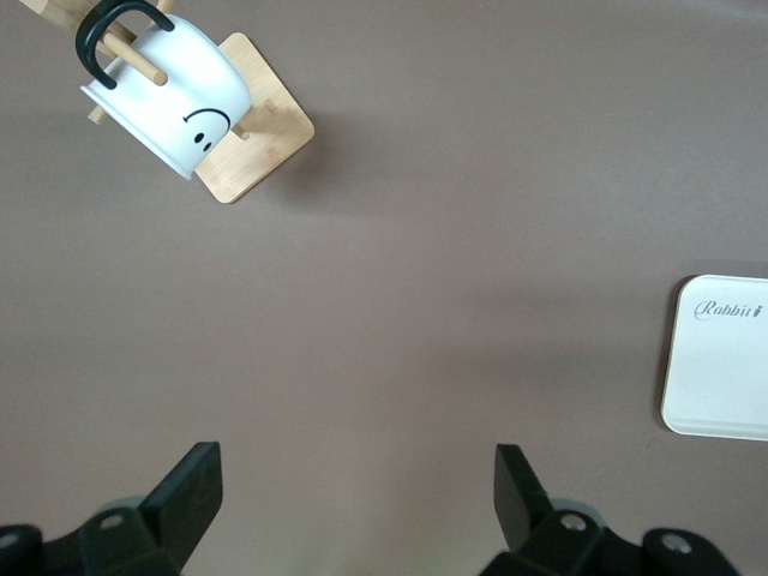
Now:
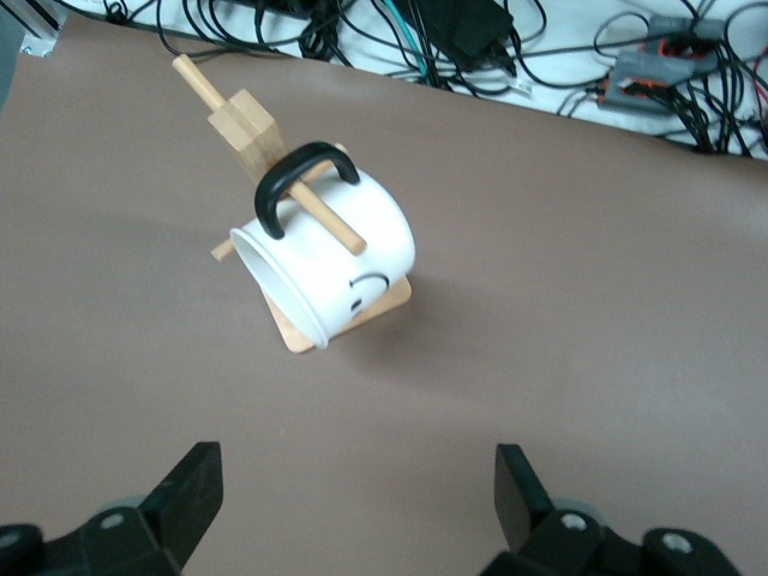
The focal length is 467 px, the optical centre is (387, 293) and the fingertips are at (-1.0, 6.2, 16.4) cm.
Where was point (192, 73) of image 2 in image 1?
out of view
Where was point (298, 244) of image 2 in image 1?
[131, 89]
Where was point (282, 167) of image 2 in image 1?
[88, 21]
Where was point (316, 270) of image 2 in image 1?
[151, 109]
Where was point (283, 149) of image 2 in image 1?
[88, 5]
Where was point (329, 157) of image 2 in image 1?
[129, 6]
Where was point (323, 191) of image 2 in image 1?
[145, 41]
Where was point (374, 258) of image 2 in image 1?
[207, 95]
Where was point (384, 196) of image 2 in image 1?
[198, 36]
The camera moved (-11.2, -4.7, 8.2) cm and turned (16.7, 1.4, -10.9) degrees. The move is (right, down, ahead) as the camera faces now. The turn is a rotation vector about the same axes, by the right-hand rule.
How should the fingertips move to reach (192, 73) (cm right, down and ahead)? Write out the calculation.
Same point in image 1: out of view, so can't triangulate
Depth ≈ 24.3 cm
Right of the camera ≈ -10.3 cm
Down from the camera ≈ -11.6 cm
From the fingertips = (right, down, depth) − fingertips = (-10.3, -11.6, 24.3) − (-1.0, 6.2, 16.4) = (-9.3, -17.8, 7.9) cm
If I closed now, would that point be between the fingertips? no
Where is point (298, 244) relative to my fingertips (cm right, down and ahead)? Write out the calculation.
Same point in image 1: (131, 89)
Lens distortion: small
With the camera's turn undone = (131, 89) rotated by (-16.7, -1.4, 10.9) degrees = (168, 193)
Shift in x = 168 − 298 = -130 px
Pixels from centre = 168 − 387 = -219 px
Depth = (focal length × move right − pixels from centre × move ahead) / shift = (467 × (-11.2) − (-219) × 8.2) / (-130) = (-5230.4 − (-1795.8)) / (-130) = -3434.6 / (-130) = 26.4 cm
Right of the camera = (x − centre x) × depth / focal length = (298 − 387) × 26.4 / 467 = -5.0 cm
Down from the camera = (y − centre y) × depth / focal length = (244 − 293) × 26.4 / 467 = -2.8 cm
From the fingertips = (right, down, depth) − fingertips = (-5.0, -2.8, 26.4) − (-1.0, 6.2, 16.4) = (-4.0, -9.0, 10.0) cm
If I closed now, would that point be between the fingertips? no
